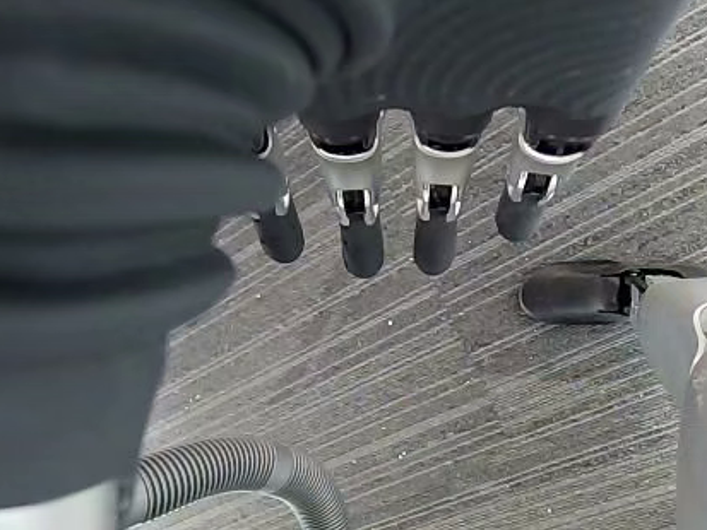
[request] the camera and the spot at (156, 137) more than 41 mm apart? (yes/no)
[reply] yes
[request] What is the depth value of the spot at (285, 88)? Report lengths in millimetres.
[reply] 90 mm
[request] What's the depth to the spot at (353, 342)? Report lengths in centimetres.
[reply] 67.6 cm
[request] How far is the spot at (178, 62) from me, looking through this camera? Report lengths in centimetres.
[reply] 7.7 cm
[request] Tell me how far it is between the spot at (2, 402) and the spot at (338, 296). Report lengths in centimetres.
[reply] 59.5 cm
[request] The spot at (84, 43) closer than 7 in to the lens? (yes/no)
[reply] yes
